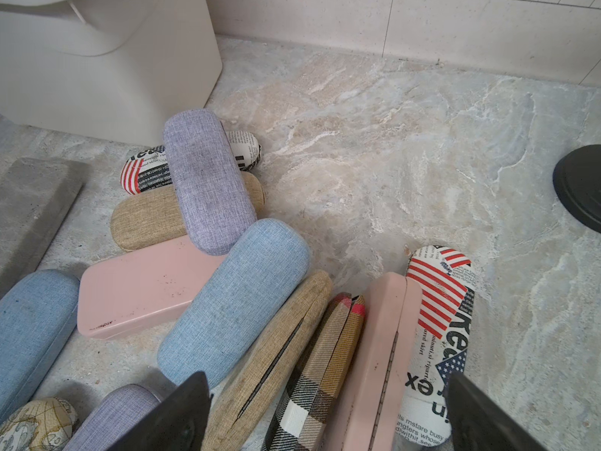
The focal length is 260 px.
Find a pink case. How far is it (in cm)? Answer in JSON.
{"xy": [380, 351], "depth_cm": 18.0}
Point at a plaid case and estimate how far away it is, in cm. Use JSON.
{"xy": [317, 370], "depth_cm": 18.5}
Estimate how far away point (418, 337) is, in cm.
21.8
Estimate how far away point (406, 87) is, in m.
0.38
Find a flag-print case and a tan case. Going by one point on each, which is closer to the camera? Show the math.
Flag-print case: pixel (439, 311), depth: about 22.3 cm
Tan case: pixel (270, 351), depth: about 19.1 cm
Compare the depths: 19.1 < 22.3
Closer to the camera: tan case
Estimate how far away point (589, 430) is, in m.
0.22
